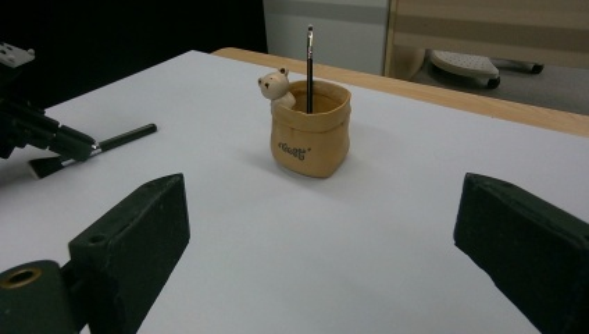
camera depth of the point at (521, 98) - 1561 mm
nearer to lens (the point at (195, 319) / the point at (124, 118)) - the point at (195, 319)
Distance (the point at (332, 20), the point at (145, 287)) - 1636 mm
the point at (332, 20) z-depth - 1500 mm
closest to lens, the point at (145, 287) or the point at (396, 304) - the point at (145, 287)
the point at (474, 53) depth - 1283 mm
